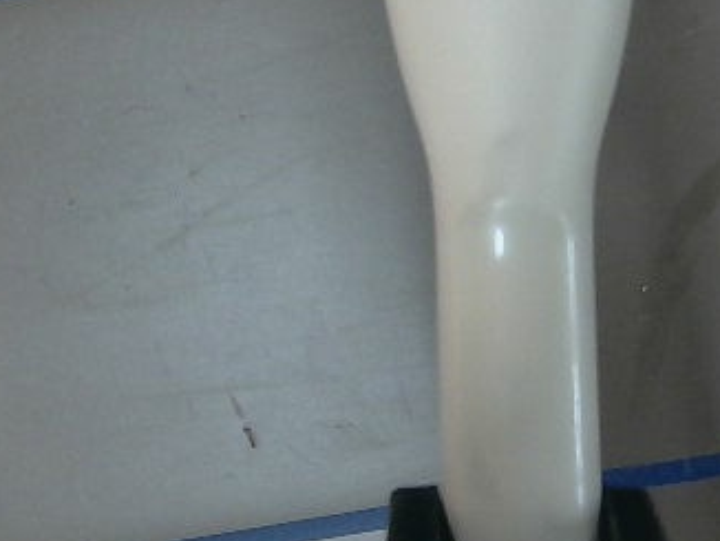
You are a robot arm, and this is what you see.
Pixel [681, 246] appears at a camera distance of 15.6 inches.
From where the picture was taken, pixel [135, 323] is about 16.6 inches away.
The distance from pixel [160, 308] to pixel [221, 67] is 3.9 inches.
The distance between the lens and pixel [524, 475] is 5.8 inches.
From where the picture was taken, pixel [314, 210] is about 15.9 inches away.
